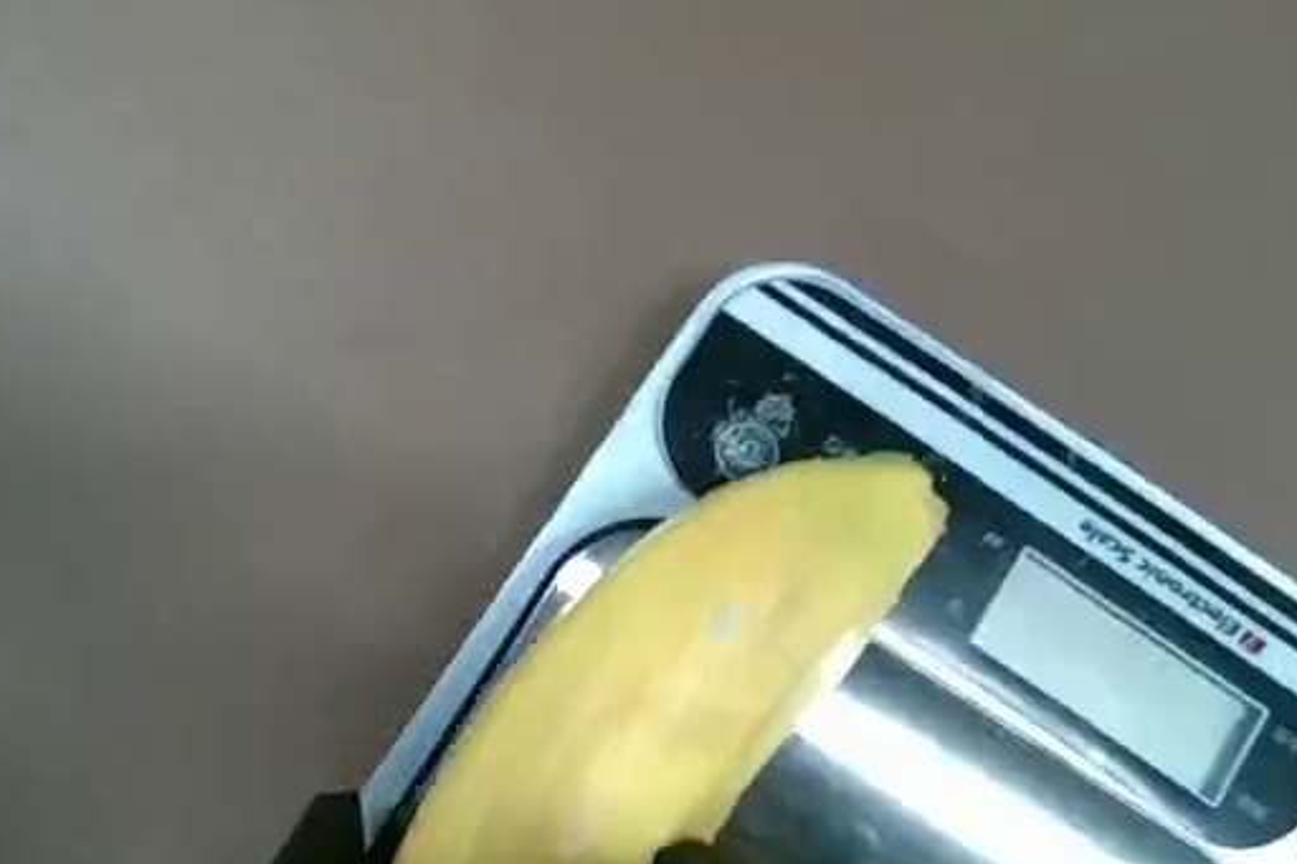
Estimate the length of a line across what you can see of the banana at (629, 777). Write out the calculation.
Physical size ≈ 3.6 cm
Edges: (490, 698), (719, 828)
Size in the image = √((719 - 490)² + (828 - 698)²) = 263 px
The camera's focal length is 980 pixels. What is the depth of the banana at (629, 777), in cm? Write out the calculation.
Distance from the camera = focal length × physical size / size in the image = 980 × 3.6 / 263 = 13.4 cm
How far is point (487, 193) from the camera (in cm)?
20.2
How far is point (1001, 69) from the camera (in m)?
0.21
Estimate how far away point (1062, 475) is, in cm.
18.1
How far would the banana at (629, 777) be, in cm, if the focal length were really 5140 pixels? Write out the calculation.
Distance from the camera = focal length × physical size / size in the image = 5140 × 3.6 / 263 = 70.4 cm
